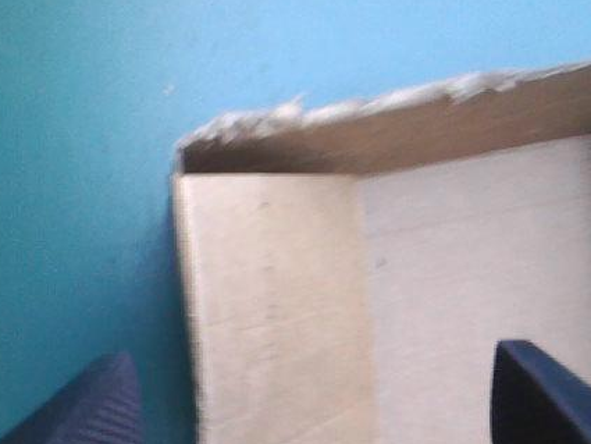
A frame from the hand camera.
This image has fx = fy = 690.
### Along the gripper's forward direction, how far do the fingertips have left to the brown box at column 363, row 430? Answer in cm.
approximately 12.4 centimetres

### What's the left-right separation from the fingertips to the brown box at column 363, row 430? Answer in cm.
2.2 centimetres to the right

